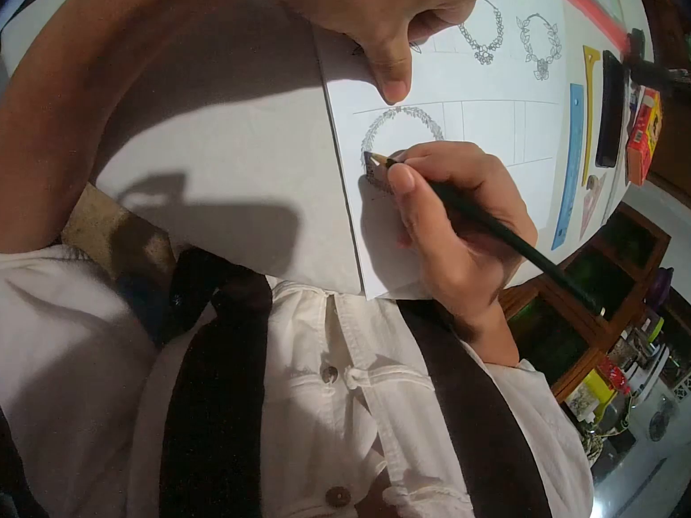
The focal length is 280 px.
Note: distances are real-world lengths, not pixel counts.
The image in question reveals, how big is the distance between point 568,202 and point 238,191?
343mm

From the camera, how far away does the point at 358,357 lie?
199 millimetres

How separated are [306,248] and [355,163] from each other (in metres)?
0.062

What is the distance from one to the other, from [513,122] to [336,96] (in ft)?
0.471

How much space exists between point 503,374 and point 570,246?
0.733ft

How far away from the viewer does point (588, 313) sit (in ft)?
1.904

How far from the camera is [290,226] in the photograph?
0.164 meters

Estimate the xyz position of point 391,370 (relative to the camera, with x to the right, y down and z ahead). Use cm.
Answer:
(3.3, 8.0, 18.2)

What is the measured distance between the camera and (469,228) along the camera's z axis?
13.4 cm

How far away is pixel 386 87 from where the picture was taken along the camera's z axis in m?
0.129

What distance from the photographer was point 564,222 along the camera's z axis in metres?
0.259

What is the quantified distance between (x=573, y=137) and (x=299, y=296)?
0.332 m

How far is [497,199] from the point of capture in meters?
0.114

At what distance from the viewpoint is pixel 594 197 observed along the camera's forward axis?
0.261 m

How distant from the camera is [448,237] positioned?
0.446 feet

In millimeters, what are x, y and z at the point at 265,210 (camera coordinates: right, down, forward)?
(-47, -28, 155)

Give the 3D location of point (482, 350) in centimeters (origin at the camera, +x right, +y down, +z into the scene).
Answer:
(14.7, 9.8, 25.5)
